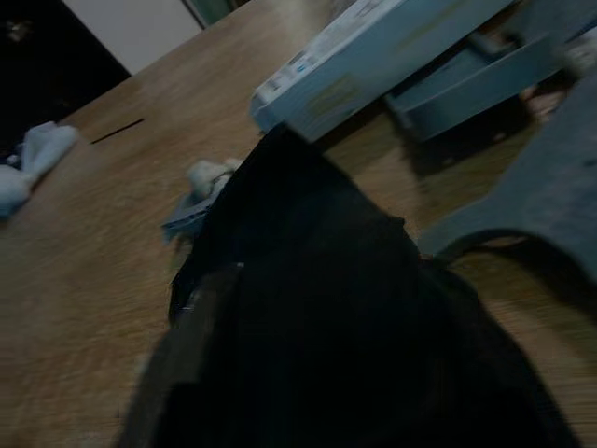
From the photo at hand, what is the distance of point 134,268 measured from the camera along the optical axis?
20.8cm

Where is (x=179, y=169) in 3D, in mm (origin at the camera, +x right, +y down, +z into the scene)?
(-82, -35, 260)

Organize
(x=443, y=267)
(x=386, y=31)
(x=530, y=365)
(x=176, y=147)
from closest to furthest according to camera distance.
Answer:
(x=530, y=365)
(x=443, y=267)
(x=386, y=31)
(x=176, y=147)

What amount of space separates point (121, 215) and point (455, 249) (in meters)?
0.23

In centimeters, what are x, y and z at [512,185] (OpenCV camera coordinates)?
(5.5, -0.9, 9.8)

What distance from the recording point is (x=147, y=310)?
0.584ft

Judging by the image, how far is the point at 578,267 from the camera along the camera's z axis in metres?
0.09

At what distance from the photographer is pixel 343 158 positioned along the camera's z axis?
16.7cm

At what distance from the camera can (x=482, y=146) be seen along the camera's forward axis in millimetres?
130

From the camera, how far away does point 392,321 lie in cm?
9.3

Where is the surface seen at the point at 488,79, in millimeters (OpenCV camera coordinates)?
(57, -42, 114)

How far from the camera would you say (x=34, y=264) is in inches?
11.48

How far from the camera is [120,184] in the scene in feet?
0.99

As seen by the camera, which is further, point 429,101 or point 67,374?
point 67,374

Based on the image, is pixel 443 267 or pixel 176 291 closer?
pixel 443 267

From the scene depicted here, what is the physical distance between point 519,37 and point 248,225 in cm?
12.1

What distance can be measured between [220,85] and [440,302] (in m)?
0.29

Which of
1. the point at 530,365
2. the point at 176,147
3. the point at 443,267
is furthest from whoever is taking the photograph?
the point at 176,147

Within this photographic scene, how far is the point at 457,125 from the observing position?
0.14m

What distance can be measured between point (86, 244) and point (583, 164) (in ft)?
0.91

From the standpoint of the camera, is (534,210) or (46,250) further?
(46,250)

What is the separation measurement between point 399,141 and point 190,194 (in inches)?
4.31

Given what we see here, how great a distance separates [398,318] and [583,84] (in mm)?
73
